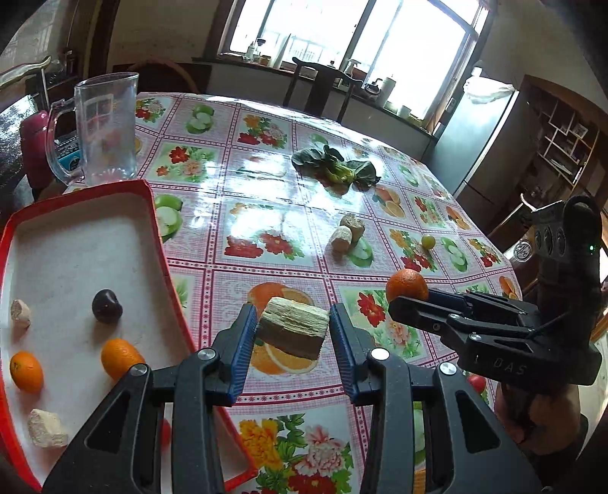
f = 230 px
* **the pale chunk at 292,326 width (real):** 31 millimeters
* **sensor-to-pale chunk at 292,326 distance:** 104 millimeters
